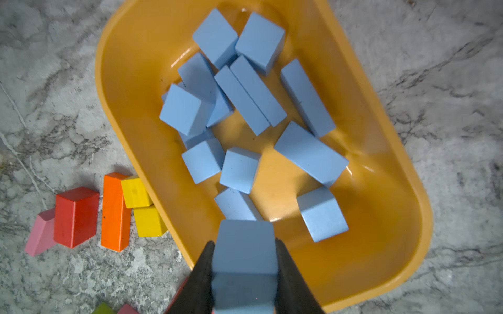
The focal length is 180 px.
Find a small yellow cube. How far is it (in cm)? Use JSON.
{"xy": [137, 198], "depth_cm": 18.9}
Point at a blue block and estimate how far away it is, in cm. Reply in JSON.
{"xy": [297, 145], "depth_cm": 15.8}
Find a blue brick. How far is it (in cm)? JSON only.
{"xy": [320, 211], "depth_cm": 15.0}
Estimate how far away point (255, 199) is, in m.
0.19
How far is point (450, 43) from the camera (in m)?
0.14
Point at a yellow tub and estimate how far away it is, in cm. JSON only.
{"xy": [353, 266], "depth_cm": 13.6}
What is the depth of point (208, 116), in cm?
16.8
